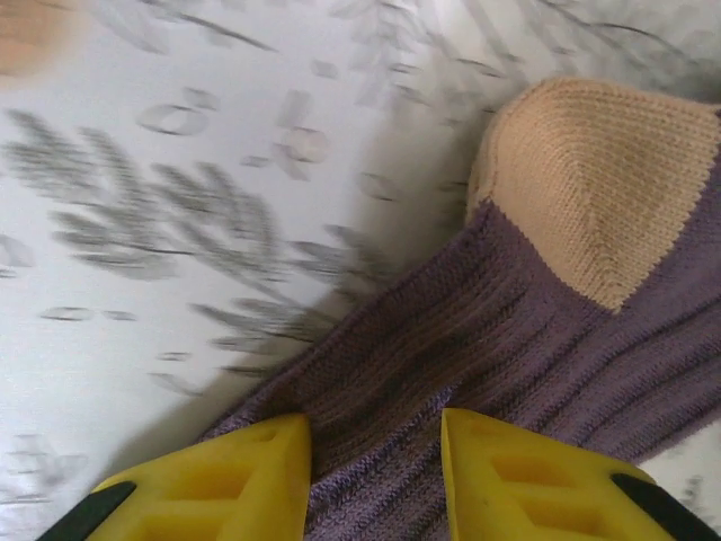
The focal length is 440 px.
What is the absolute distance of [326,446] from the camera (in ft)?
0.30

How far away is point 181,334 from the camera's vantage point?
8.6 centimetres

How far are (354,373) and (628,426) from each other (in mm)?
71

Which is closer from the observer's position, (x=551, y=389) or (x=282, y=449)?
(x=282, y=449)

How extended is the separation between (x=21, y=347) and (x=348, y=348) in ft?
0.20

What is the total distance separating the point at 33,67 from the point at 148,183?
0.02 m

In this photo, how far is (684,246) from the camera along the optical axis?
0.291 feet

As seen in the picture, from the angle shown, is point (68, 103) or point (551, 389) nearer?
point (68, 103)

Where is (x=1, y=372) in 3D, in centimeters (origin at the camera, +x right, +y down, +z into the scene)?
(-6.7, 1.9, 8.0)

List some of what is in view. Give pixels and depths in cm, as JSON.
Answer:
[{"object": "sock", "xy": [507, 338], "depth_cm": 8.8}]

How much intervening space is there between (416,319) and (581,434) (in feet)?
0.17

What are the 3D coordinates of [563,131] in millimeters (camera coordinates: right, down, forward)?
(37, -26, 82)

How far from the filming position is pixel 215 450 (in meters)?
0.07

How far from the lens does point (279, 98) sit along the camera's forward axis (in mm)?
80

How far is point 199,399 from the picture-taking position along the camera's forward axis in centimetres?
9.0

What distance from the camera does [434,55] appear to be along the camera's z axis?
0.279 feet

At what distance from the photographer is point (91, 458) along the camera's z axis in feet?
0.29
